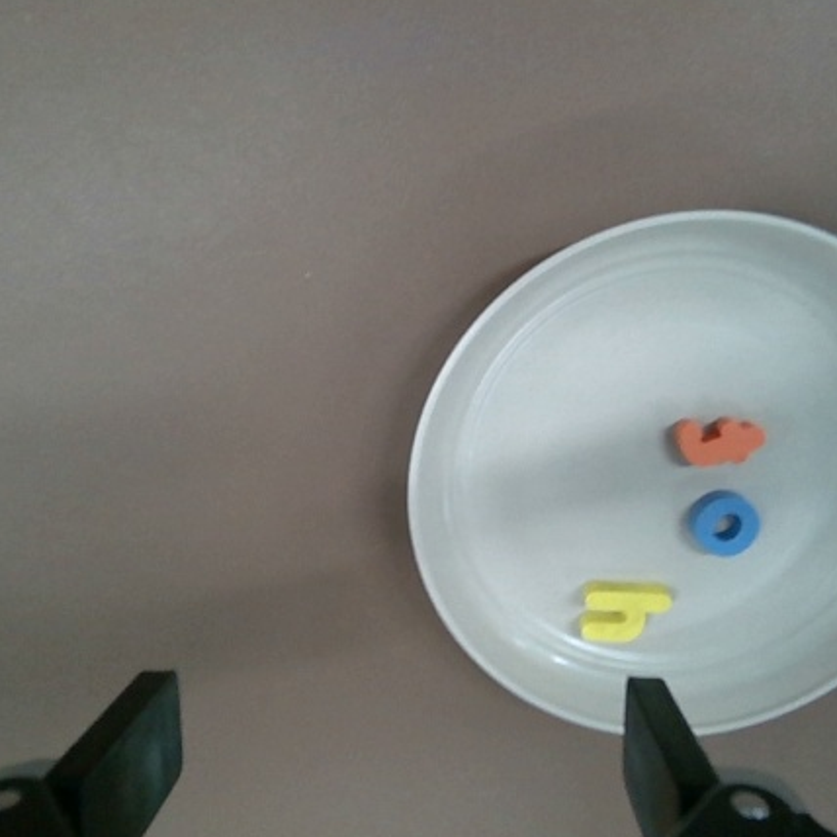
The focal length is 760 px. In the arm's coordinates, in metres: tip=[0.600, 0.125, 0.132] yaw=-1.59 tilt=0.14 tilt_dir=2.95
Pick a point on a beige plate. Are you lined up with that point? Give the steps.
Beige plate: pixel (493, 534)
Where the gripper would land: (432, 505)
Offset right in the picture: about 0.023 m
Offset up in the picture: about -0.017 m
Picture right, in the arm's axes = (cos(yaw), sin(yaw)) = (cos(-1.59), sin(-1.59)) = (-0.019, -1.000)
Picture up, in the arm's axes = (-sin(yaw), cos(yaw)) = (1.000, -0.019)
Move = offset right * picture right + offset up * picture up = 0.023 * (-0.019, -1.000) + (-0.017) * (1.000, -0.019) = (-0.017, -0.023) m
Goal = tip + move = (0.600, 0.125) + (-0.017, -0.023) = (0.583, 0.102) m
Distance to move = sqrt((-0.017)^2 + (-0.023)^2) = 0.029 m
Lined up (within 0.02 m)? 0.029 >= 0.02, so no
